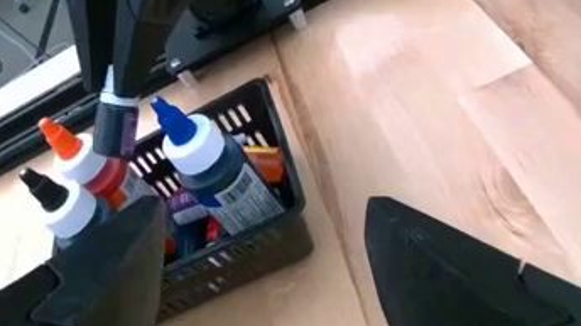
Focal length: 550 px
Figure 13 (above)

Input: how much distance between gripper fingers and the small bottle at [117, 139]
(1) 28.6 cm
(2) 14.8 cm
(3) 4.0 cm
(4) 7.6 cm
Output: 2
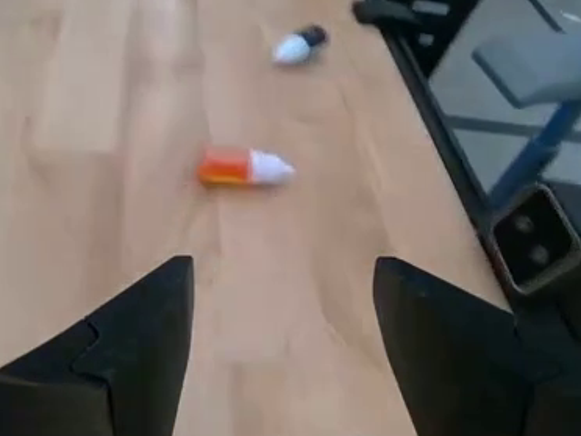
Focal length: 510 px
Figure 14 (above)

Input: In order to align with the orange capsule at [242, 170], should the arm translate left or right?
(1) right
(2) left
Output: 2
